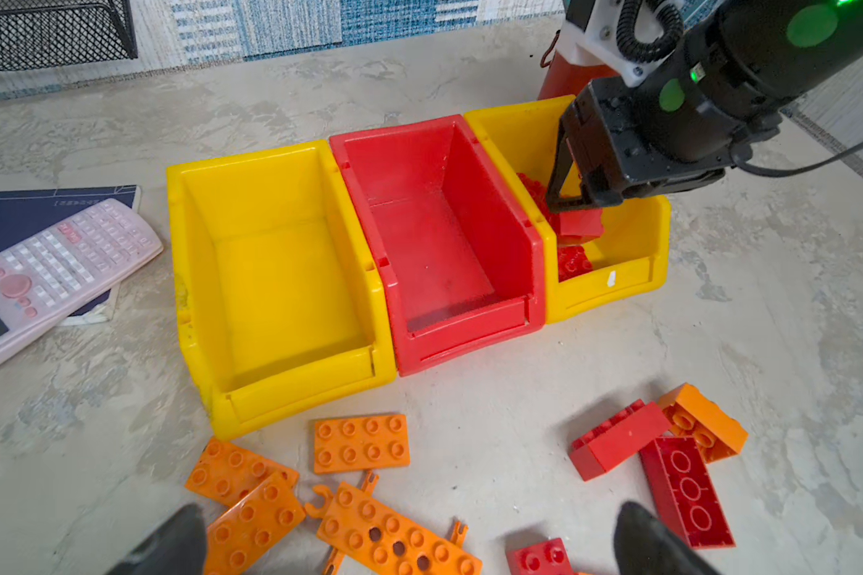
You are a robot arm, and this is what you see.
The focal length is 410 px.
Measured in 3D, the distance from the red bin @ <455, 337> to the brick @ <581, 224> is 0.150 m.
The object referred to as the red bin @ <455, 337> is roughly 0.182 m long.
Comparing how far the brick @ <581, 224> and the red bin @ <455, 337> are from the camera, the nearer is the red bin.
